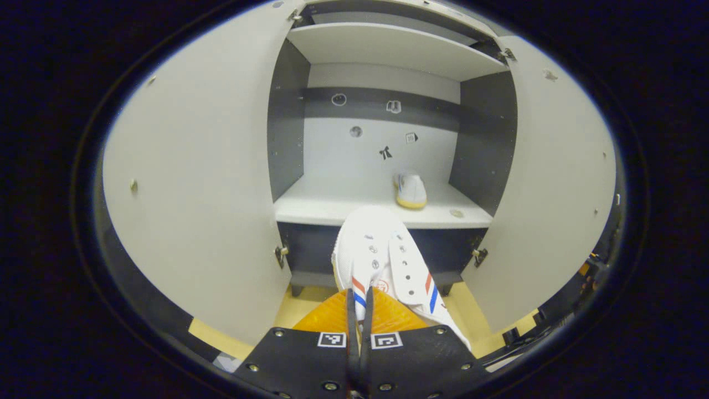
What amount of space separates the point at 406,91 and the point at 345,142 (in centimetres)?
24.0

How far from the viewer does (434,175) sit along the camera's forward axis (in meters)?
0.512

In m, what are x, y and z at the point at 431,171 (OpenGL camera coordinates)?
(0.234, 0.104, -0.504)

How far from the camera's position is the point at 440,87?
0.350 metres

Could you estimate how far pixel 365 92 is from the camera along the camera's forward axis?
1.244ft

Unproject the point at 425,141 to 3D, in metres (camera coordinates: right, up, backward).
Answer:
(0.202, 0.197, -0.453)

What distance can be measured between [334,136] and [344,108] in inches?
3.64

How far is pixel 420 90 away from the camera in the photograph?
364 millimetres

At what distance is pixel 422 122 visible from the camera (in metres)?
0.424

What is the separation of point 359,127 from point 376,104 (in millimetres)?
87

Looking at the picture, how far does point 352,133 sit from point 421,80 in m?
0.267

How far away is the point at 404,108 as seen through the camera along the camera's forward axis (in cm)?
40.5

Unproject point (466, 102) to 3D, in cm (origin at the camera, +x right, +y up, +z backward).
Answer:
(32.1, 32.7, -36.0)

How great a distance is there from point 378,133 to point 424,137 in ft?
0.440

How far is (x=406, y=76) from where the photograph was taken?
0.340 m

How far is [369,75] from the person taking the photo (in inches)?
13.46

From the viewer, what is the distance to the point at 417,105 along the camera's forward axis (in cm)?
39.6
